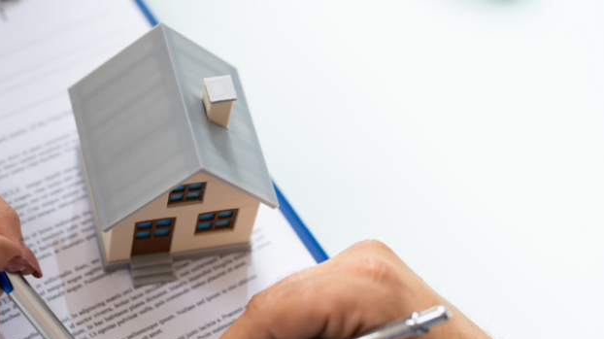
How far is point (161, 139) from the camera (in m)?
0.723
